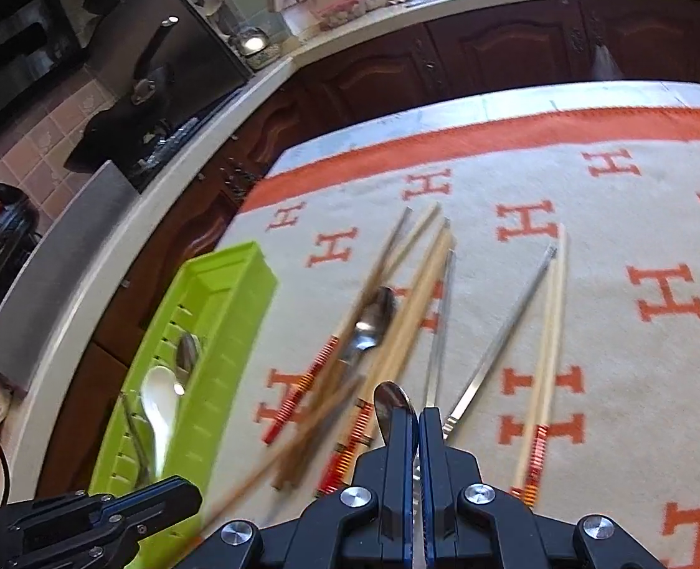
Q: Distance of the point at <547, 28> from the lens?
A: 65.8 cm
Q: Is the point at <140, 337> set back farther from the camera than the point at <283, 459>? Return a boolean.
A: true
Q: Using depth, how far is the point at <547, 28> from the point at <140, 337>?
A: 101.5 cm
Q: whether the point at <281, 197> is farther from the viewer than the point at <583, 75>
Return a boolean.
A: false
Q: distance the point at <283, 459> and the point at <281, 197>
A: 34.9 cm
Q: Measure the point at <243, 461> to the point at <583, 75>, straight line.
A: 101.6 cm
